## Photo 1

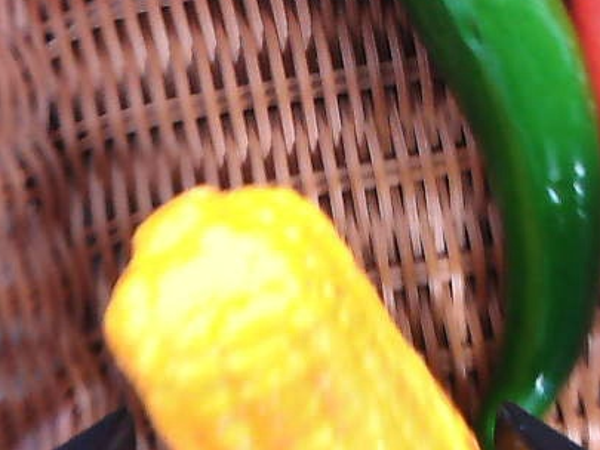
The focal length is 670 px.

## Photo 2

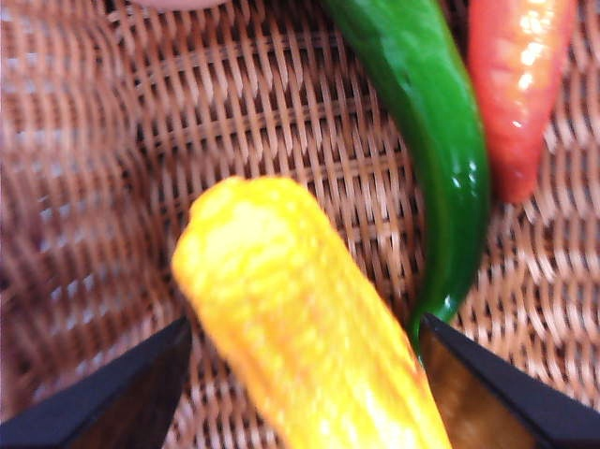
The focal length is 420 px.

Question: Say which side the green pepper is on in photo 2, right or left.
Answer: right

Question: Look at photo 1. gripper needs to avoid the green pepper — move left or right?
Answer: left

